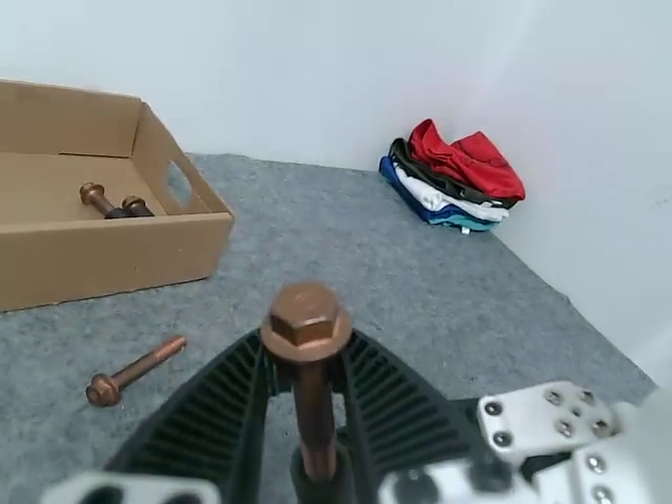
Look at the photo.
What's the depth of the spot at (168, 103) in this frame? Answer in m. 0.519
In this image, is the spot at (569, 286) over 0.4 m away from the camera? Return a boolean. true
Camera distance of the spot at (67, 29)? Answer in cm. 42.6
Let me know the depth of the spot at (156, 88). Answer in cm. 50.2
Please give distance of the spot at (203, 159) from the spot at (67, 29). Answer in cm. 18.4
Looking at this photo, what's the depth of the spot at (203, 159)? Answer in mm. 564
